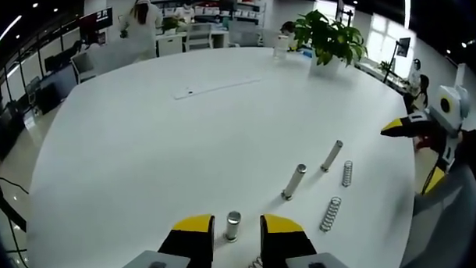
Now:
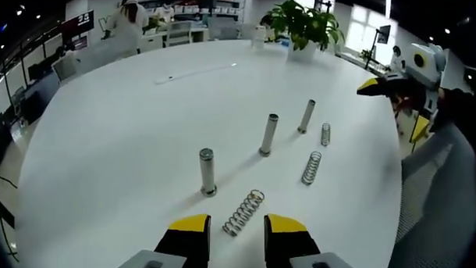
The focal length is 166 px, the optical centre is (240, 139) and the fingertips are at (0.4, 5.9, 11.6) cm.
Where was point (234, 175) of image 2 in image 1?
[255, 220]
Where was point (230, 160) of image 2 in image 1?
[252, 202]
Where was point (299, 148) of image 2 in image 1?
[320, 190]
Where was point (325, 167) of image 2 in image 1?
[343, 212]
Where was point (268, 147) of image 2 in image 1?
[291, 192]
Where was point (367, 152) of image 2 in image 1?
[383, 191]
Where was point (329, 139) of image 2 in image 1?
[350, 179]
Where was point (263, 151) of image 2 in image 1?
[286, 194]
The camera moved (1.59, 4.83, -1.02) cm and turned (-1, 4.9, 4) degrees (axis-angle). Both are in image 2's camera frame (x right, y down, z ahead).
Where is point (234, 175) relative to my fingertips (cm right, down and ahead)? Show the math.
Same point in image 1: (255, 220)
Lens distortion: too large to triangulate
Depth by eye ≈ 18.9 cm
Right of the camera = (x - centre x) · depth / focal length = (234 - 240) · 18.9 / 166 = -0.7 cm
Down from the camera = (y - centre y) · depth / focal length = (175 - 139) · 18.9 / 166 = 4.1 cm
From the fingertips = (right, down, depth) - fingertips = (-0.7, 4.1, 18.9) - (0.4, 5.9, 11.6) = (-1.1, -1.8, 7.3) cm
If I closed now, would that point be between the fingertips? no
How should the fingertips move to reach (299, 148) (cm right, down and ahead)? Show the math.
Same point in image 1: (320, 190)
Lens distortion: too large to triangulate
Depth by eye ≈ 23.3 cm
Right of the camera ≈ 8.6 cm
Down from the camera ≈ 1.4 cm
From the fingertips = (right, down, depth) - fingertips = (8.6, 1.4, 23.3) - (0.4, 5.9, 11.6) = (8.2, -4.5, 11.7) cm
If I closed now, would that point be between the fingertips? no
